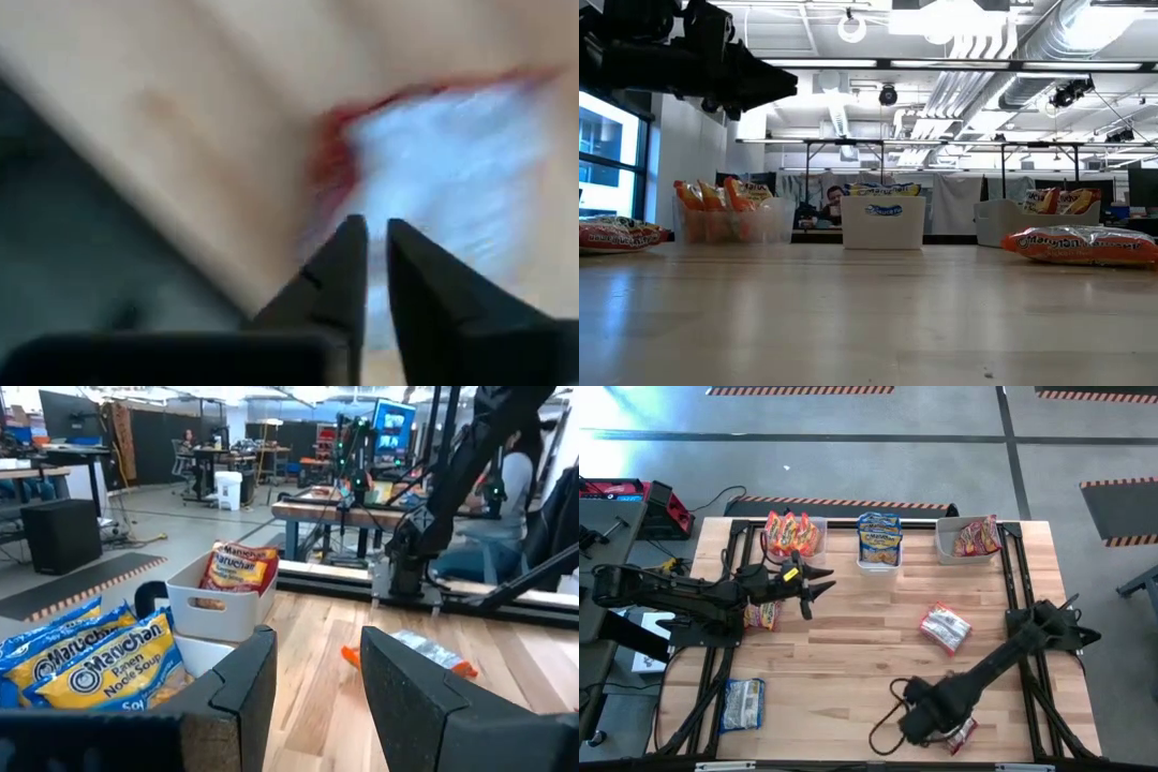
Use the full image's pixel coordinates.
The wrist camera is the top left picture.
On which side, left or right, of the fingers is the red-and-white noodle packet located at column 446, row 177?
right

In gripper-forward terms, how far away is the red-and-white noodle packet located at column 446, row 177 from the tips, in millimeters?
90

